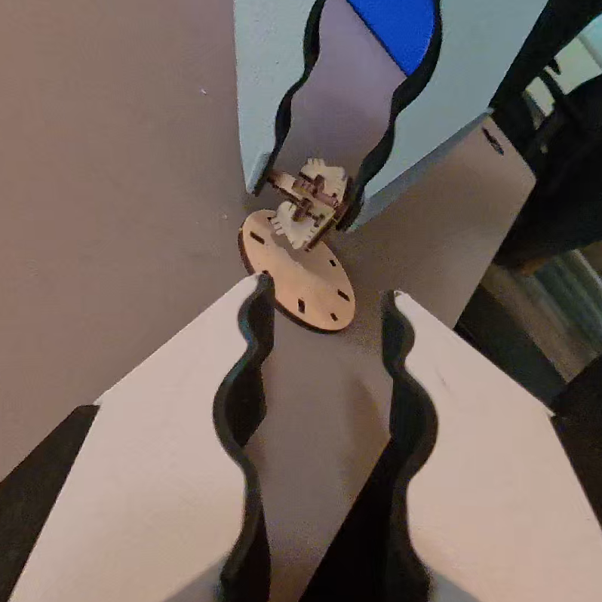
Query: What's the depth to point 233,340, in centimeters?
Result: 11.1
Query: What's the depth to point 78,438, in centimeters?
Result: 8.9
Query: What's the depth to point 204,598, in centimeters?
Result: 6.6
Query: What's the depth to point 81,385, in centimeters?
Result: 13.8
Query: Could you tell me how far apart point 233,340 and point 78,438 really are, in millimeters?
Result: 32
